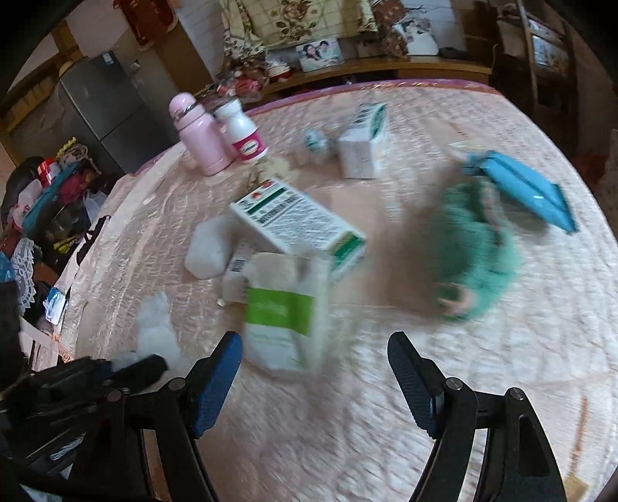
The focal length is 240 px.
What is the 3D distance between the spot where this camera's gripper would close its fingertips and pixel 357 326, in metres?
0.042

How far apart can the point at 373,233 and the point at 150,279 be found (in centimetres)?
29.2

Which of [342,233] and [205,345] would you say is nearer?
[342,233]

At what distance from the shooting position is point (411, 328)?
5.71 inches

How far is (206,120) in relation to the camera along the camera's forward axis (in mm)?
314

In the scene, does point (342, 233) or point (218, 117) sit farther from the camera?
point (218, 117)

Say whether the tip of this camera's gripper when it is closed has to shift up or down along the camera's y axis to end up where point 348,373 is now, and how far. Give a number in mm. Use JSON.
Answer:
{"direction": "down", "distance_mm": 28}

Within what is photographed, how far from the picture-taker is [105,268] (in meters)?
0.377

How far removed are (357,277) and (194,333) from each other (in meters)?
0.156

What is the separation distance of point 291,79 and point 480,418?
1.532 meters

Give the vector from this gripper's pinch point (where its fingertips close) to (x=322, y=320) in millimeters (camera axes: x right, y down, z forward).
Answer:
(5, -10, 5)

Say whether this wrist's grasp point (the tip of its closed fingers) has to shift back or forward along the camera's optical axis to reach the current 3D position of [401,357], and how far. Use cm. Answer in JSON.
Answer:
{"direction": "back", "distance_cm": 3.4}

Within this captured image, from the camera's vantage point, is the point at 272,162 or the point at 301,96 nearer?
the point at 272,162

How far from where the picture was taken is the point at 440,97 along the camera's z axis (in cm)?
33.1

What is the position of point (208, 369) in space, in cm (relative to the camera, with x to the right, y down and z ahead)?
(-4.1, 3.9, 8.5)

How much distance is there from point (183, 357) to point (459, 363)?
22.5cm

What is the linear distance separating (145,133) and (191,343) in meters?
1.953

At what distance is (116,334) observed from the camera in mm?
247

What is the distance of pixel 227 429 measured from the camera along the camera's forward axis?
142 mm

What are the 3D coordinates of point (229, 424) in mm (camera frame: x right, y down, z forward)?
(-60, 111, 144)

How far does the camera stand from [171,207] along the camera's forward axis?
14.75 inches

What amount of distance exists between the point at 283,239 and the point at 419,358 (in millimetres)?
119

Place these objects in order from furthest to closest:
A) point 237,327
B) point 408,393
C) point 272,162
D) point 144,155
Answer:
1. point 144,155
2. point 272,162
3. point 237,327
4. point 408,393

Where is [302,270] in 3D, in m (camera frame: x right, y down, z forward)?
(-0.005, -0.002, 0.137)

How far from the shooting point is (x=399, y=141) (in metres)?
0.267

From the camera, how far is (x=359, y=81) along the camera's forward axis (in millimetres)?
1017

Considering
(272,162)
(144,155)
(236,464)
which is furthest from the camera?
(144,155)
